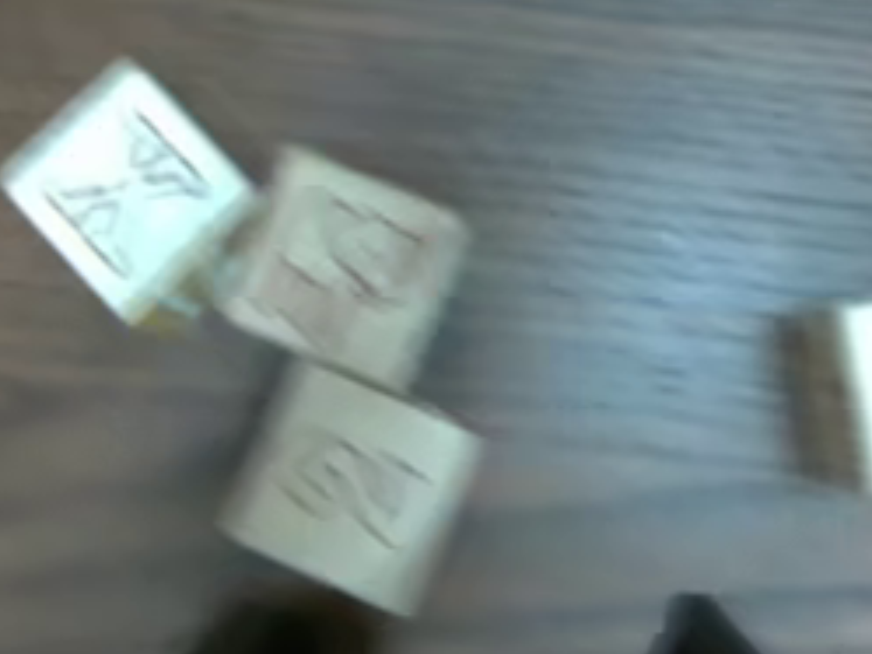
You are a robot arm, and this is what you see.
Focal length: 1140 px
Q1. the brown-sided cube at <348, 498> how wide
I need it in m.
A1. 0.032m

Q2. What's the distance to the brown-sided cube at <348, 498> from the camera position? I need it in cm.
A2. 17.6cm

